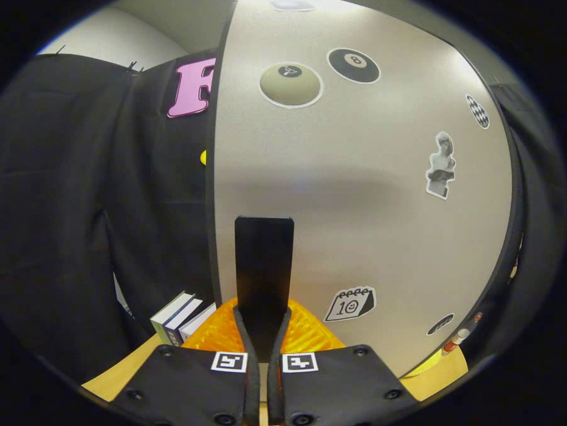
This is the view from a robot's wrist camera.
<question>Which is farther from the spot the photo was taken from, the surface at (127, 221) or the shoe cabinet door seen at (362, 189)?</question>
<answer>The surface at (127, 221).</answer>
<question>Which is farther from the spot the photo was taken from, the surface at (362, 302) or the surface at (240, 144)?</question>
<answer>The surface at (362, 302).</answer>
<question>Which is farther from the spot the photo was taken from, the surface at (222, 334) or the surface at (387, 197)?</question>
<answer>The surface at (387, 197).</answer>
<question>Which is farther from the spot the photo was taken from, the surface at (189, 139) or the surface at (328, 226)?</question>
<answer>The surface at (189, 139).</answer>
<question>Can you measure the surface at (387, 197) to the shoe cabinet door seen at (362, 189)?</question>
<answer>Roughly 0.023 m.</answer>
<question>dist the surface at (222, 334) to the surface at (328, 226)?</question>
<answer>Roughly 0.107 m.</answer>
